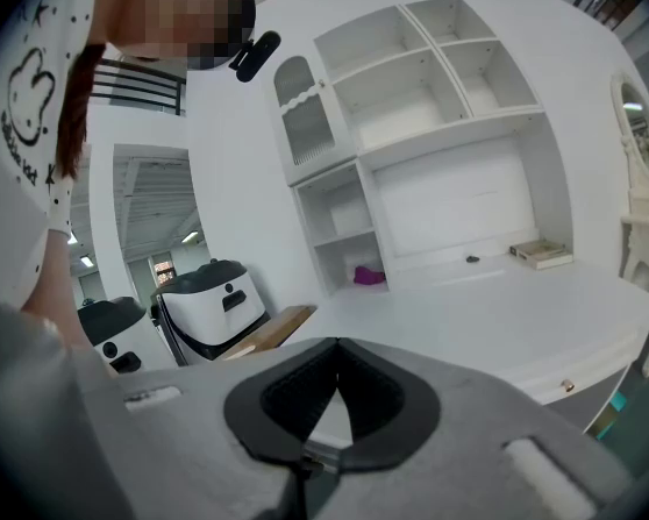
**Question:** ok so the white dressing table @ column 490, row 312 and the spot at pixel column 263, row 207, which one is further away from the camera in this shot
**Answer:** The spot at pixel column 263, row 207 is the more distant one.

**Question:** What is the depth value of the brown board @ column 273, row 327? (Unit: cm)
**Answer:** Maybe 84.5 cm.

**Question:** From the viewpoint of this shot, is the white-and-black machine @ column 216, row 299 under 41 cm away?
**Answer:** no

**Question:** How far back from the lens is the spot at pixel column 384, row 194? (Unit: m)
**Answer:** I'd estimate 0.725 m.

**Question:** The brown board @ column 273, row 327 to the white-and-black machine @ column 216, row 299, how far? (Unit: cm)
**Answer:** About 33.0 cm.

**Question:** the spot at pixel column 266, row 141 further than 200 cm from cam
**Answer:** no

